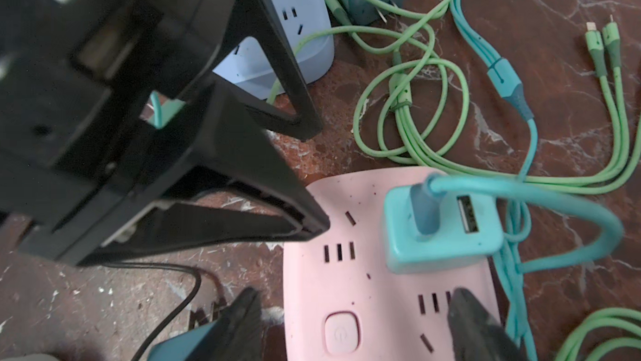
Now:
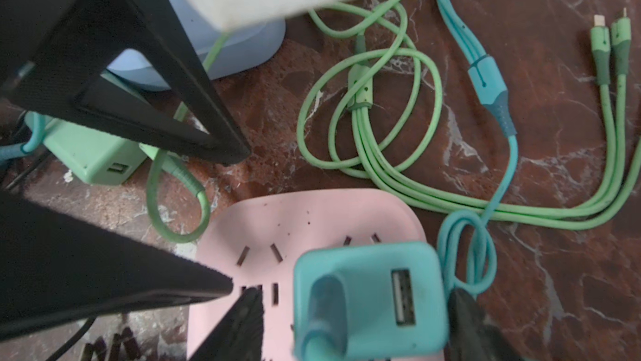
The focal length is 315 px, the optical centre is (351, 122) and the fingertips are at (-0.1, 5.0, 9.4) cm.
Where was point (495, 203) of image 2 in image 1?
[523, 175]
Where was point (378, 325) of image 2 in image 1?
[450, 233]
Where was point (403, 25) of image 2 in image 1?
[431, 40]
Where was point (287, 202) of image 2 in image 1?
[355, 176]
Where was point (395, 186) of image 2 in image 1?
[438, 167]
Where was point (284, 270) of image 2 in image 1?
[358, 230]
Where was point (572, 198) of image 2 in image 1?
[588, 169]
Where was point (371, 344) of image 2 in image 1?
[446, 245]
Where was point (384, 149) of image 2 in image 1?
[425, 139]
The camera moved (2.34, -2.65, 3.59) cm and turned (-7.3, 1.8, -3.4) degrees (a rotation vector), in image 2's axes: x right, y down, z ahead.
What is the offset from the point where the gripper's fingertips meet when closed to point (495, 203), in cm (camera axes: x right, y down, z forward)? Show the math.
Match in image 1: (523, 175)
Lens distortion: small
With the camera's turn undone = (523, 175) rotated by (7.3, -1.8, 3.4) degrees = (506, 143)
Parallax in y = 143 - 203 = -60 px
Pixels from centre = 143 - 122 = 21 px
Depth = (focal length * move down - pixels from centre * move ahead) / parallax = (315 * (-2.65) - 21 * 3.59) / (-60) = (-834.75 - 75.39) / (-60) = -910.14 / (-60) = 15.2 cm
Right of the camera ~ 7.0 cm
Down from the camera ~ 3.7 cm
From the fingertips = (right, down, depth) - fingertips = (7.0, 3.7, 15.2) - (-0.1, 5.0, 9.4) = (7.1, -1.3, 5.8) cm
Between the fingers? no
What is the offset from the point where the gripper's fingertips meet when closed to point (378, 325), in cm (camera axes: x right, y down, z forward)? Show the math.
Match in image 1: (450, 233)
Lens distortion: small
With the camera's turn undone = (450, 233) rotated by (7.3, -1.8, 3.4) degrees = (431, 194)
Parallax in y = 194 - 325 = -131 px
Pixels from centre = 194 - 122 = 72 px
Depth = (focal length * move down - pixels from centre * move ahead) / parallax = (315 * (-2.65) - 72 * 3.59) / (-131) = (-834.75 - 258.48) / (-131) = -1093.23 / (-131) = 8.3 cm
Right of the camera ~ 0.7 cm
Down from the camera ~ 5.0 cm
From the fingertips = (right, down, depth) - fingertips = (0.7, 5.0, 8.3) - (-0.1, 5.0, 9.4) = (0.8, 0.0, -1.1) cm
Between the fingers? yes
